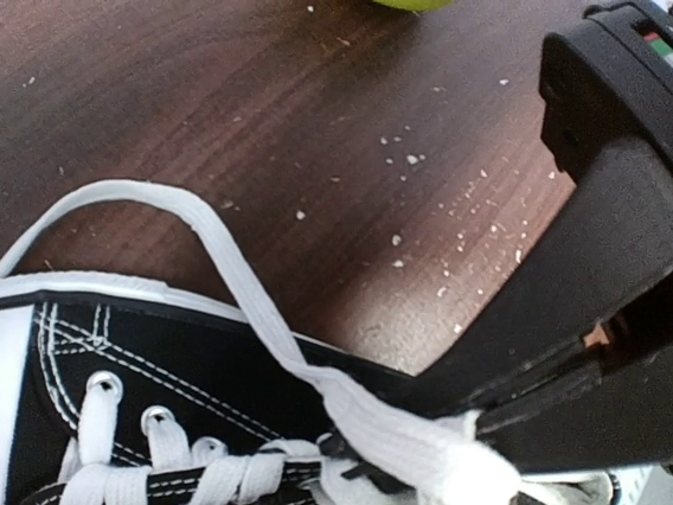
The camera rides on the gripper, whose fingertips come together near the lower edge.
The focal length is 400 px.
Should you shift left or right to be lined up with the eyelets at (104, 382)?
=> It's left for the eyelets at (104, 382).
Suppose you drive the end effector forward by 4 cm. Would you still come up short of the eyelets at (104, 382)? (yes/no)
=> No
